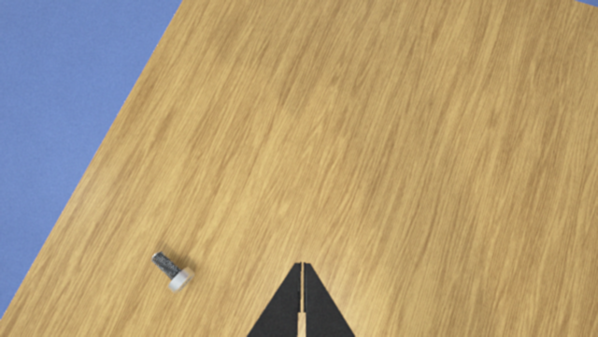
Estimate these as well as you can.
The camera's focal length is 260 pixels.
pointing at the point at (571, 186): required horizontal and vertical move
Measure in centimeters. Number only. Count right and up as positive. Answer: 34.3, 0.7
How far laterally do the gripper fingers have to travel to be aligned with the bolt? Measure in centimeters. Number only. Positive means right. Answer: -15.6
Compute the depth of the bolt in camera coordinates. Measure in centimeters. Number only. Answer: 31.5
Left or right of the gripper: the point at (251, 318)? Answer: left
